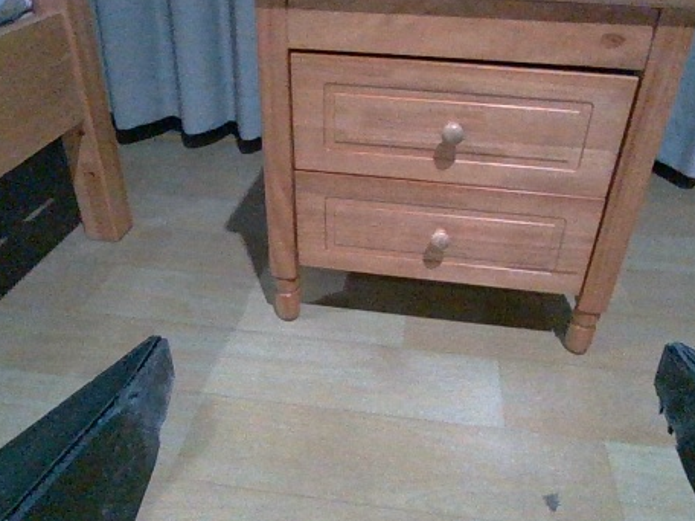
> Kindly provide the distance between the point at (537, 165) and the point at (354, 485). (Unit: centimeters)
39.9 cm.
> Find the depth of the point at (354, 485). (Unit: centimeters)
66.0 cm.
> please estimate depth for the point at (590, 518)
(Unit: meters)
0.624 m.
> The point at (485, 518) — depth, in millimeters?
628 mm.
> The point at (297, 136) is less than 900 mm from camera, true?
Yes.
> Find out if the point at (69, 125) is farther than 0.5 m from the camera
Yes.
